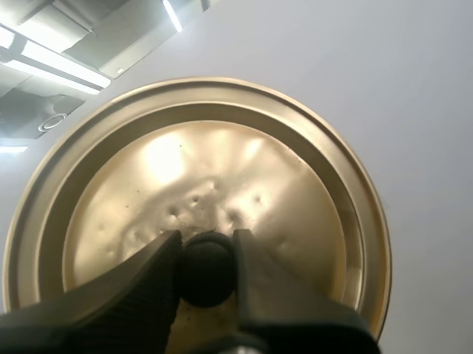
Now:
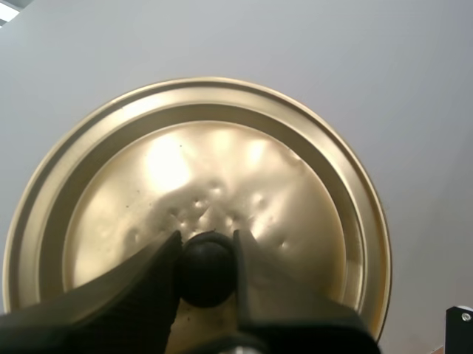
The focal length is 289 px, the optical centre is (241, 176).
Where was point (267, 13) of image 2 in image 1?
[315, 77]
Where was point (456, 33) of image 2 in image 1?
out of view
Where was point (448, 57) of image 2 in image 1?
out of view
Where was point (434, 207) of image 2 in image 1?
out of view
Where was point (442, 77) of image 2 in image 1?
out of view
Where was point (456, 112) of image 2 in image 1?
out of view
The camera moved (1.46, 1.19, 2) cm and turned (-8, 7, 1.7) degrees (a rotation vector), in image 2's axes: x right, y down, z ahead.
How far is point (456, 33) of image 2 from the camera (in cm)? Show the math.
Match in image 1: out of view, so can't triangulate
Estimated depth ≈ 37.4 cm
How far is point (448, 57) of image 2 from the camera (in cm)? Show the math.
Match in image 1: out of view, so can't triangulate
Estimated depth ≈ 38.1 cm
